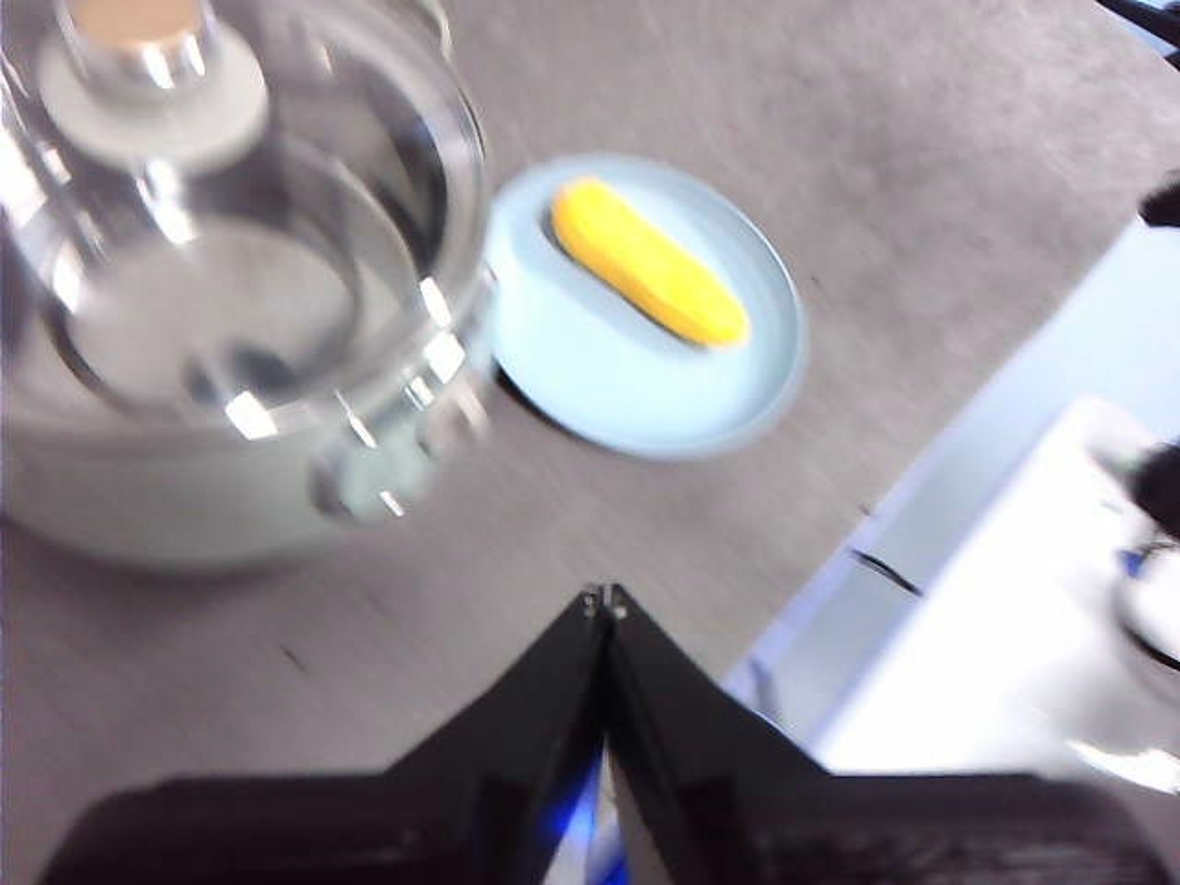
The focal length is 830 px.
Query: Moving the lid at pixel x=244, y=198 away from the photo's centre by pushing: which side is the pusher on, right or left?
Result: Right.
Query: After rotating the frame by 180°, which direction from the corn at pixel x=600, y=229, right or left, would you look to find the lid at pixel x=244, y=198?
Result: Right.
